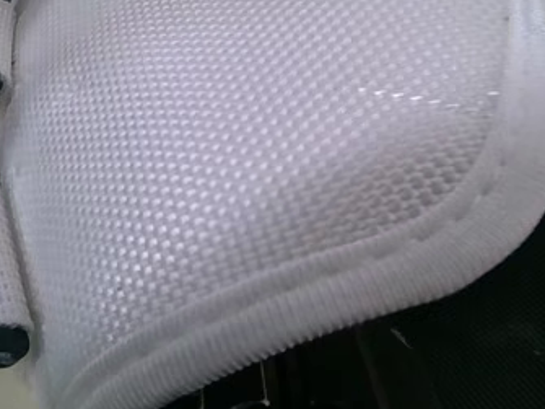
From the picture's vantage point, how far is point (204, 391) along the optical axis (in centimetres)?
6.4

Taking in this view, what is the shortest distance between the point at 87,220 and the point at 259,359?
0.026m

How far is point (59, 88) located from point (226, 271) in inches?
1.65

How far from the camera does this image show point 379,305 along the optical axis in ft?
0.208

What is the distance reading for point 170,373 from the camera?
60 millimetres

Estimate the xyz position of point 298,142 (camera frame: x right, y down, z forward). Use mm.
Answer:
(3, -6, 65)

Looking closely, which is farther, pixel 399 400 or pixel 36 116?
pixel 36 116

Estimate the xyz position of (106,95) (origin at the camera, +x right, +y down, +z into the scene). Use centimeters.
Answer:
(-2.1, -1.4, 7.9)

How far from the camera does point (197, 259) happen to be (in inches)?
2.42

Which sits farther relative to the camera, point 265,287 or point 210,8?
point 210,8

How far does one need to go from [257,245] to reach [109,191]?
2.0 centimetres

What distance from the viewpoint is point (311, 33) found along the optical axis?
0.244ft

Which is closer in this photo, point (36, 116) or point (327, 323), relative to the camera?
point (327, 323)

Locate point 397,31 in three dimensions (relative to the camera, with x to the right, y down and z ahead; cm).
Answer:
(1.4, -2.0, 7.3)

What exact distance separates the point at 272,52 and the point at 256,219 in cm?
2.3

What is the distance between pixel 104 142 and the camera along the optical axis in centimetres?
7.5

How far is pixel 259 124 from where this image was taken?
0.222ft

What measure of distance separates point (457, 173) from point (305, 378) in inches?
1.02

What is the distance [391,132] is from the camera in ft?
0.216

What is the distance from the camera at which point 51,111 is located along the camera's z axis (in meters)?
0.084

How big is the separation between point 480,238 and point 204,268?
0.028m
